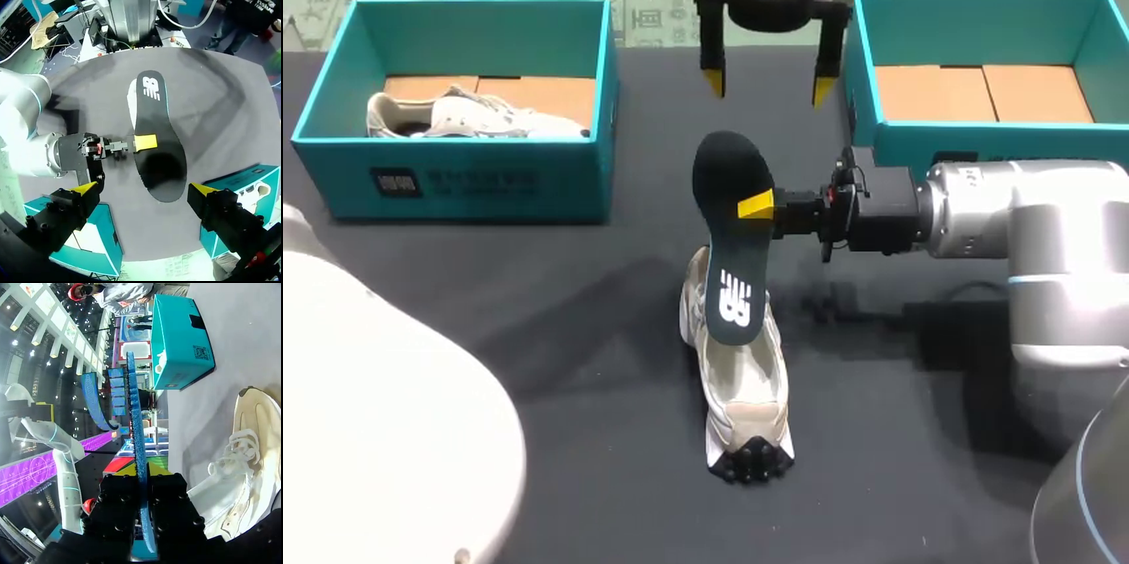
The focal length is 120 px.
Give me the range from the camera to the insole @ (159, 117). Report lengths in cm. A rough figure will do.
=> approximately 22 centimetres
Give me the range from the camera to pixel (195, 112). Report lengths in cm. A rough figure will do.
=> approximately 42 centimetres
Distance of pixel (165, 109) from the lens (cm)? A rough figure will do.
=> approximately 22 centimetres
